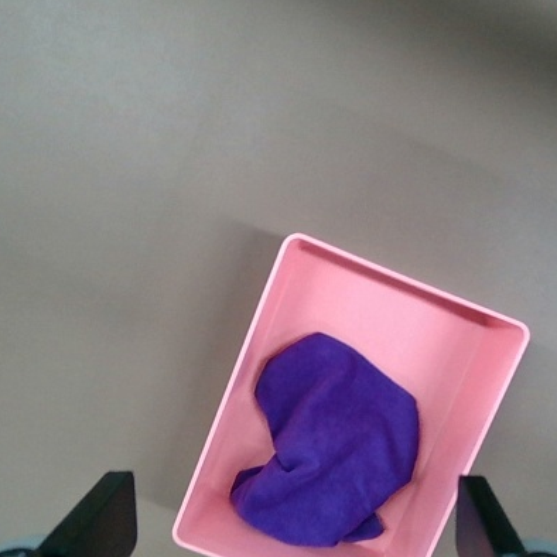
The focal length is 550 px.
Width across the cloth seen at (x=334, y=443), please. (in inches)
I'd put it at 6.4 inches.
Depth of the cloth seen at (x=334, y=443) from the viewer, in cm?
The camera is 57.3 centimeters from the cloth seen at (x=334, y=443).
